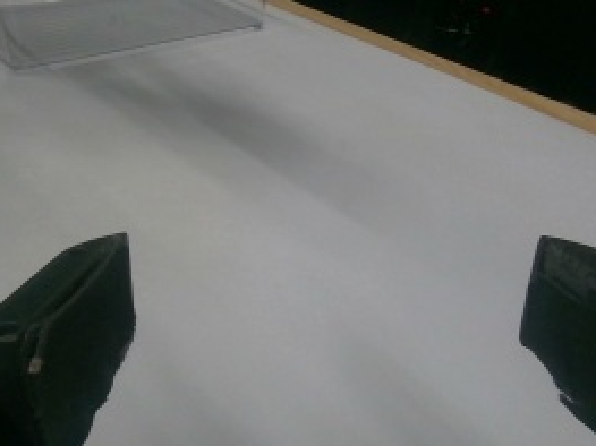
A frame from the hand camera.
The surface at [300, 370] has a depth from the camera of 19.1 centimeters.
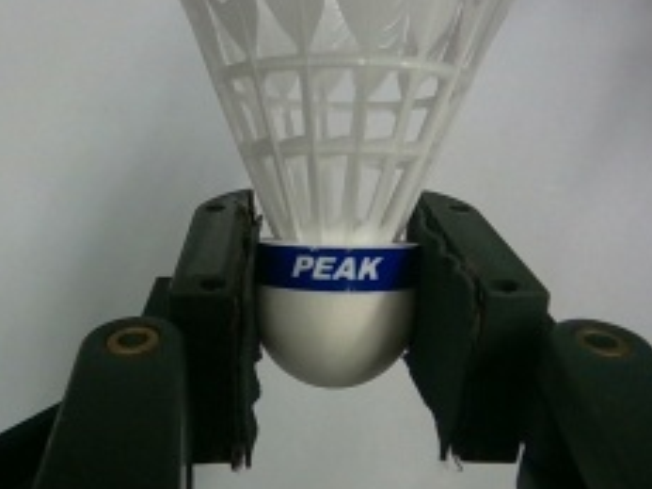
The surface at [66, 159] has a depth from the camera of 24.4 centimeters.
